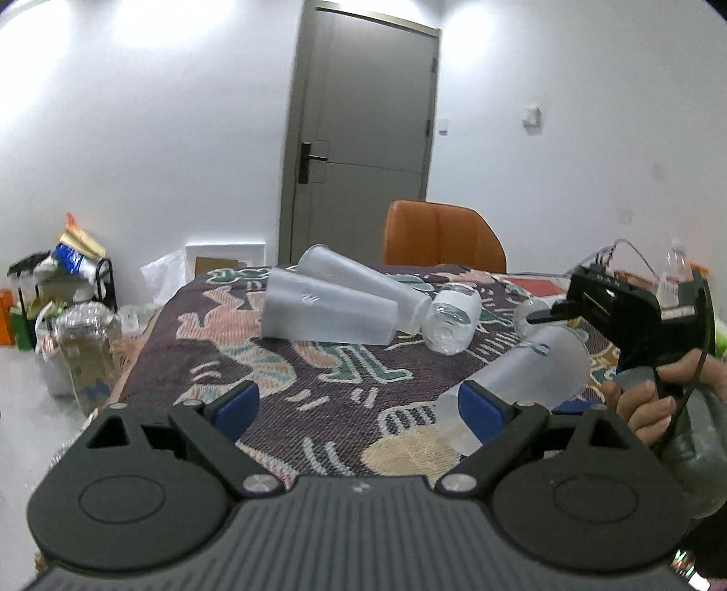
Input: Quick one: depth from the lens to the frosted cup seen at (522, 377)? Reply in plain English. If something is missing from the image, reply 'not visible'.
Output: 23.5cm.
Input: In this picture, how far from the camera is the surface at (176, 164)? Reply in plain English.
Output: It's roughly 145.3cm from the lens.
